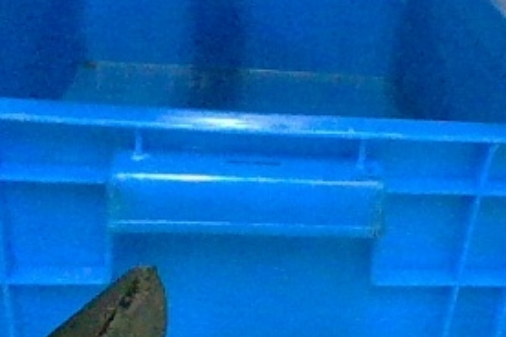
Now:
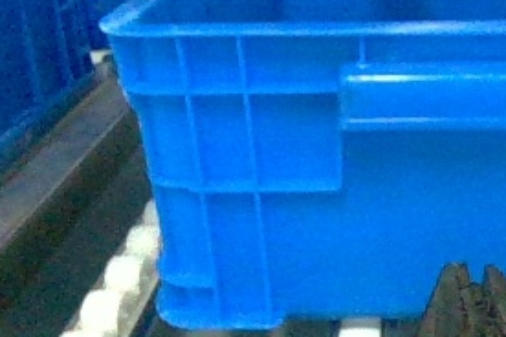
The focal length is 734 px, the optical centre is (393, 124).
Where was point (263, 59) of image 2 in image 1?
[15, 141]
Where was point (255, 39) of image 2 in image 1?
[3, 122]
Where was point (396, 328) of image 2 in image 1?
out of view
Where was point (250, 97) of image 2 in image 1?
out of view
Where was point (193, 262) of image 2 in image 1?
out of view
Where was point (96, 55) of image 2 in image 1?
out of view
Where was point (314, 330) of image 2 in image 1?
out of view
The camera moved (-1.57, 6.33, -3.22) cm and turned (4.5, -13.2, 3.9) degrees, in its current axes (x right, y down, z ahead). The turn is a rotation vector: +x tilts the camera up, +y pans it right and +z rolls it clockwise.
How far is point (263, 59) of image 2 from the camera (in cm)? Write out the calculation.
In image 1: (15, 141)
Lens distortion: small
Corrected for the turn = (15, 141) rotated by (-4.5, 13.2, -3.9) degrees = (211, 214)
Disparity in y = 214 - 59 = 155 px
Pixels from centre = 214 - 124 = 90 px
Depth = (focal length × move down - pixels from centre × move ahead) / disparity = (734 × 6.33 - 90 × (-3.22)) / 155 = (4646.22 - (-289.8)) / 155 = 4936.02 / 155 = 31.8 cm
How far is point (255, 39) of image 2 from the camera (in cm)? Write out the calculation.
In image 1: (3, 122)
Lens distortion: small
Corrected for the turn = (3, 122) rotated by (-4.5, 13.2, -3.9) degrees = (201, 197)
Disparity in y = 197 - 39 = 158 px
Pixels from centre = 197 - 124 = 73 px
Depth = (focal length × move down - pixels from centre × move ahead) / disparity = (734 × 6.33 - 73 × (-3.22)) / 158 = (4646.22 - (-235.06)) / 158 = 4881.28 / 158 = 30.9 cm
